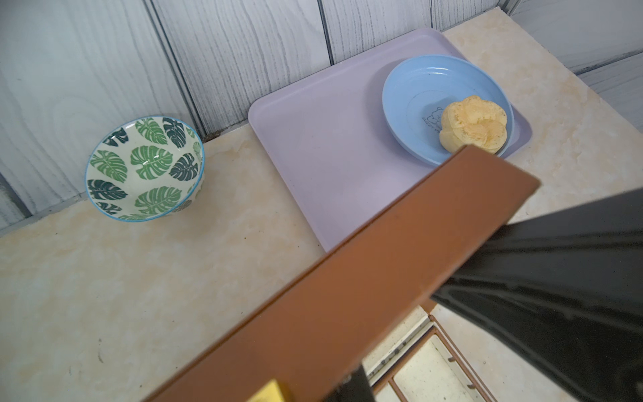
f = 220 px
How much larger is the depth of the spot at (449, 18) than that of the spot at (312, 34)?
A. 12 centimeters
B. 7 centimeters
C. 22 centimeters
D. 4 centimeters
A.
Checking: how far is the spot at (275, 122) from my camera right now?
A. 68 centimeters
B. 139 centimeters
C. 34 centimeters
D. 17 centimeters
C.
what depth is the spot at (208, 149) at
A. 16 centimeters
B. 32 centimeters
B.
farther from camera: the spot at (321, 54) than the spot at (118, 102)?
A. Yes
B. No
A.
